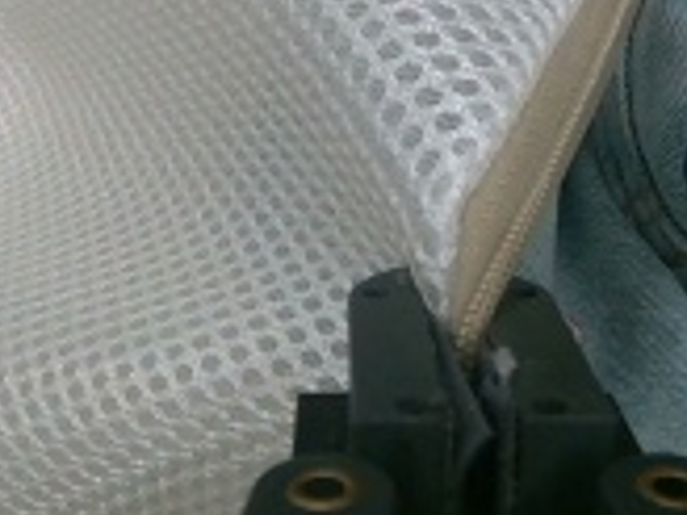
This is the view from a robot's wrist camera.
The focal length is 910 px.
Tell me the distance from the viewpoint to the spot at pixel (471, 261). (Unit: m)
That's 0.107 m.
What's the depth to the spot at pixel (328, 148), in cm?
Depth: 14.0 cm.
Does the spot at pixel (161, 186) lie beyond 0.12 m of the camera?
yes
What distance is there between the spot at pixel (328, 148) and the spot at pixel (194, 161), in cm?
I get 4.2 cm.
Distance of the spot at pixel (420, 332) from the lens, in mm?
The spot at pixel (420, 332) sits about 93 mm away.
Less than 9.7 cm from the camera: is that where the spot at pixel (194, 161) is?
no
